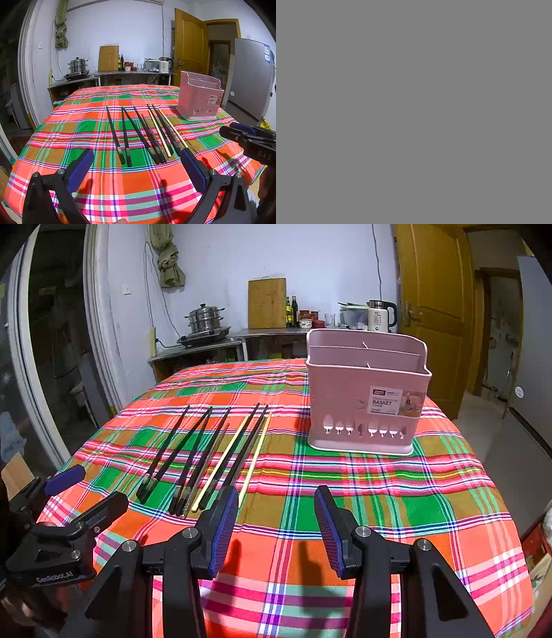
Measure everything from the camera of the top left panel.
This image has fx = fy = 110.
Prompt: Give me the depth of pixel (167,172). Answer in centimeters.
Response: I'd say 15.3 centimeters.

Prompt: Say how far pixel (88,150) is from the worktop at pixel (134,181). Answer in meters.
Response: ~0.089 meters

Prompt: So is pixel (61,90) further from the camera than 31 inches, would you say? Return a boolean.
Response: True

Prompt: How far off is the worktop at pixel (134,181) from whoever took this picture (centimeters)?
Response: Depth: 14.1 centimeters.

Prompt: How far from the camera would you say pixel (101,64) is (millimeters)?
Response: Pixel (101,64) sits about 1450 millimeters away.

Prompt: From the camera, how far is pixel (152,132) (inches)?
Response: Around 9.5 inches.

